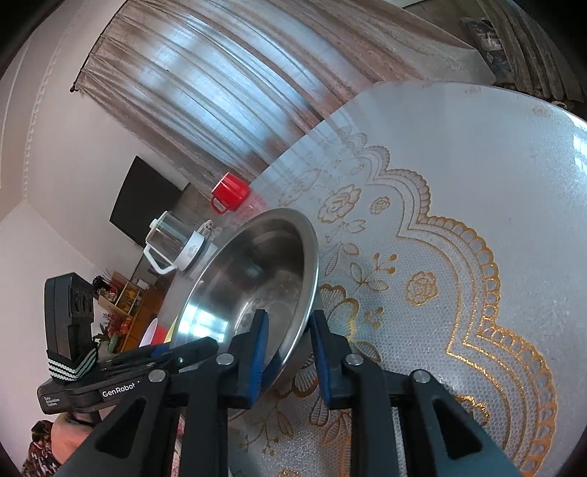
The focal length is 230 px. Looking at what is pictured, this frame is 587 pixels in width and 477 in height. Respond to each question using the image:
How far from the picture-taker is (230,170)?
5.557ft

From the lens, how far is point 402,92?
29.1 centimetres

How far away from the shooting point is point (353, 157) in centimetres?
27.1

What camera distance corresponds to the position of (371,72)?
39.10 inches

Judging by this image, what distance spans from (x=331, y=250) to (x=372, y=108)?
0.334m

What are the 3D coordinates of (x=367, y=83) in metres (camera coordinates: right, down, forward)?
(0.516, -1.134, 1.088)

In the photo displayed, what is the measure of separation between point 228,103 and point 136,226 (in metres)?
1.690

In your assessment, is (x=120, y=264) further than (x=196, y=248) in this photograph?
Yes

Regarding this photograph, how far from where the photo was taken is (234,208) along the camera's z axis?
0.611 meters

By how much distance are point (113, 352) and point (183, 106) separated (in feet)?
9.620

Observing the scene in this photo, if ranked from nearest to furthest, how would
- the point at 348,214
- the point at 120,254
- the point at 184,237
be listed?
the point at 348,214
the point at 184,237
the point at 120,254

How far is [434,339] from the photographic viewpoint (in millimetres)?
89

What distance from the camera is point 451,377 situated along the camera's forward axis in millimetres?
71

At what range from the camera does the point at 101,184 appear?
1.732m

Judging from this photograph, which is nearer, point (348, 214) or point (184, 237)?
point (348, 214)

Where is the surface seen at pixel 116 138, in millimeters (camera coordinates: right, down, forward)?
(-1628, -1111, 1433)

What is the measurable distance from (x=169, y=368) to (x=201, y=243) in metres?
0.548
